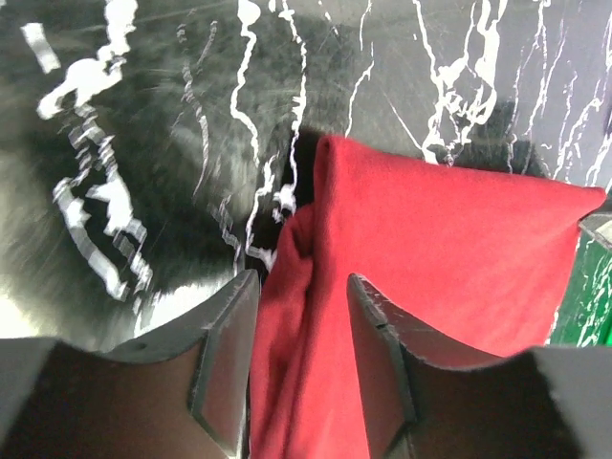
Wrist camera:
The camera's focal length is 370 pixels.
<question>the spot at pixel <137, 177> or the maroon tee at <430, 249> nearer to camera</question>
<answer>spot at pixel <137, 177></answer>
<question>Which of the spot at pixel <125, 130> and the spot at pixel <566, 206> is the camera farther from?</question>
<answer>spot at pixel <566, 206></answer>
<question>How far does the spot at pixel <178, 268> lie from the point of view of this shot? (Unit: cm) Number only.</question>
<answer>14.2</answer>
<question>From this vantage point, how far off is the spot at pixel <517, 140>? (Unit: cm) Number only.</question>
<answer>23.9</answer>
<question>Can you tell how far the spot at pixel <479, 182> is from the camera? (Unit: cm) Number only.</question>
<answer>19.2</answer>
